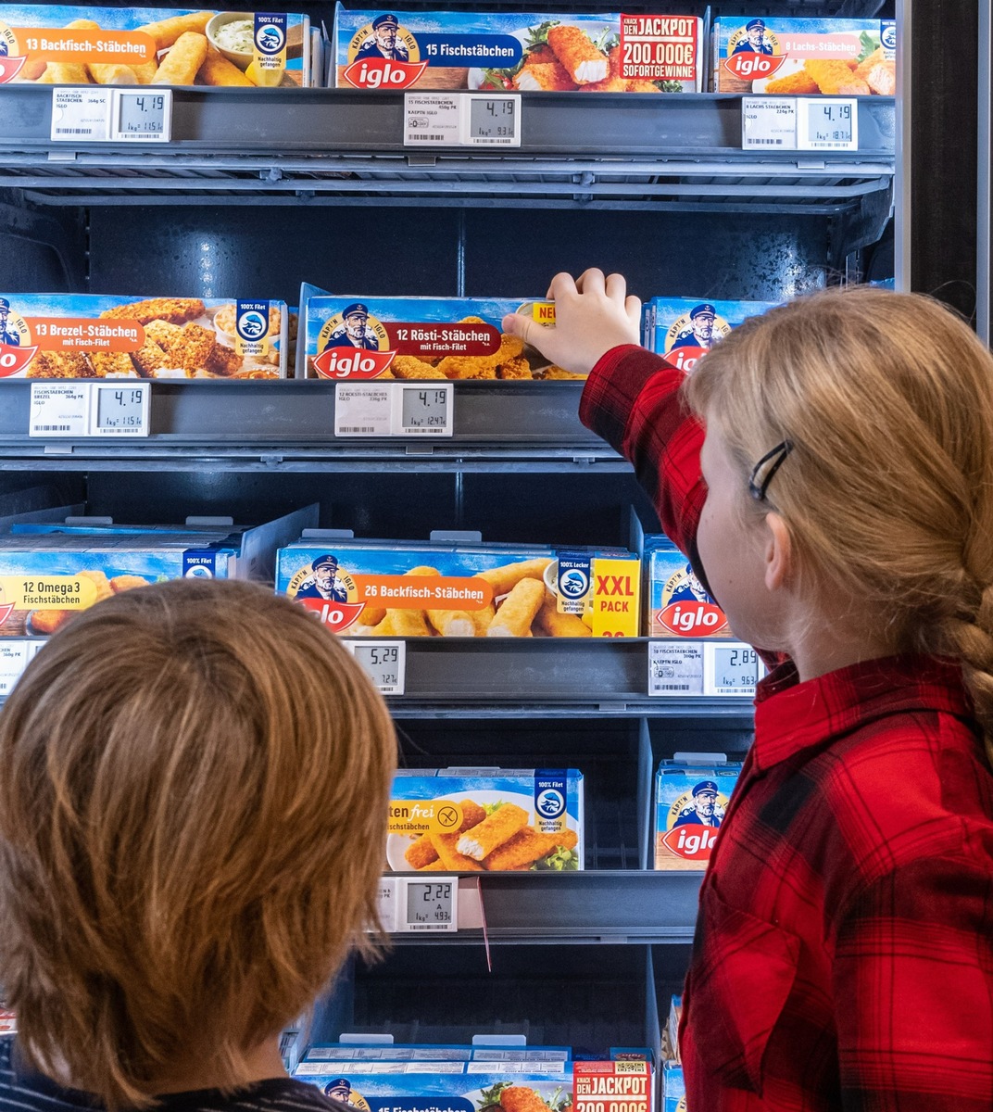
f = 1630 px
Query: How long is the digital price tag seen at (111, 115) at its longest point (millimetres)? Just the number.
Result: 66
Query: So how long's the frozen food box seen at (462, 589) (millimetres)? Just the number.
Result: 214
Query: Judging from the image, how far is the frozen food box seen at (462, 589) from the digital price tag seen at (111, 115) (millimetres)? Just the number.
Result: 331
